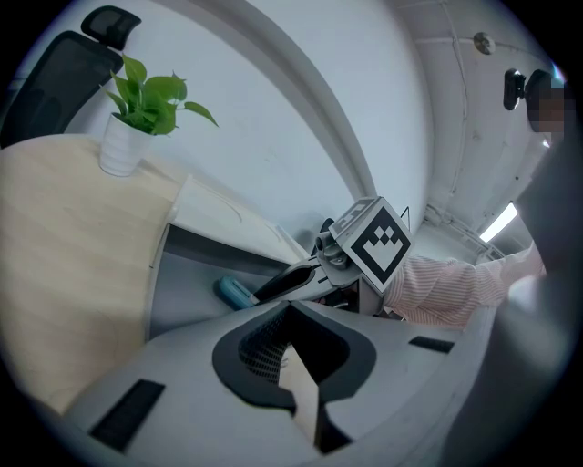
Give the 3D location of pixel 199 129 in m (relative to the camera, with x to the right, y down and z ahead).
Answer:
(-0.419, -0.470, 0.487)

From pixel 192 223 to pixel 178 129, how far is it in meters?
0.682

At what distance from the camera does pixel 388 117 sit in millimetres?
740

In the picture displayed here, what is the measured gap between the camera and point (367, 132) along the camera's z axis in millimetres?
733

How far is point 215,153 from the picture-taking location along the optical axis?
58.0cm

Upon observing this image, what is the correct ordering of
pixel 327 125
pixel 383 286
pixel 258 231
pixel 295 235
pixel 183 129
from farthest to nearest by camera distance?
pixel 295 235 → pixel 327 125 → pixel 183 129 → pixel 258 231 → pixel 383 286

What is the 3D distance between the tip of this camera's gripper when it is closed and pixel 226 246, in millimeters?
121

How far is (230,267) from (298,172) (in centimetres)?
79.1

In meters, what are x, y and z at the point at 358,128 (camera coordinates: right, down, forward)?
(0.425, -0.640, 0.688)

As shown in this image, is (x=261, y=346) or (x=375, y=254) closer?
(x=261, y=346)

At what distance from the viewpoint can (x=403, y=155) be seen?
3.490ft

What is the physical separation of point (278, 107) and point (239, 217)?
717 mm

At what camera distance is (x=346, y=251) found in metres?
0.108

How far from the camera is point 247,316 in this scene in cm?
7.5

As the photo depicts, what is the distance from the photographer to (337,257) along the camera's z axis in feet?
0.467

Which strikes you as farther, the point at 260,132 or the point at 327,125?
the point at 327,125

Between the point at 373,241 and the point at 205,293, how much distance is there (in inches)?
7.60

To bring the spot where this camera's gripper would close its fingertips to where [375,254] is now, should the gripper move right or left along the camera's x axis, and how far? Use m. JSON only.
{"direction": "right", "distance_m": 0.067}

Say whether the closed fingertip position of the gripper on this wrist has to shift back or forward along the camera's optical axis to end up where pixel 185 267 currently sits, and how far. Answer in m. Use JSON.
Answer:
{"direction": "forward", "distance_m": 0.038}

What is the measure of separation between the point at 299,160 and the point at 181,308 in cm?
88.7

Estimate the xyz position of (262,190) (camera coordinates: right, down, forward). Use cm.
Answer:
(-16.5, -24.6, 80.5)

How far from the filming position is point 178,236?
0.433ft

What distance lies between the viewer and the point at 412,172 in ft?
4.397

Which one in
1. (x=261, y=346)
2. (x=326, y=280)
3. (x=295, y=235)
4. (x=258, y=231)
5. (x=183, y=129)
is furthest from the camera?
(x=295, y=235)

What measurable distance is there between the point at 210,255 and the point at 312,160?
2.879 ft

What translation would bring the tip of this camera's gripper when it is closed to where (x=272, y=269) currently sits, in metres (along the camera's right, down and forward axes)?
(-0.042, 0.022, 0.151)

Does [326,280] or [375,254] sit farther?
[326,280]
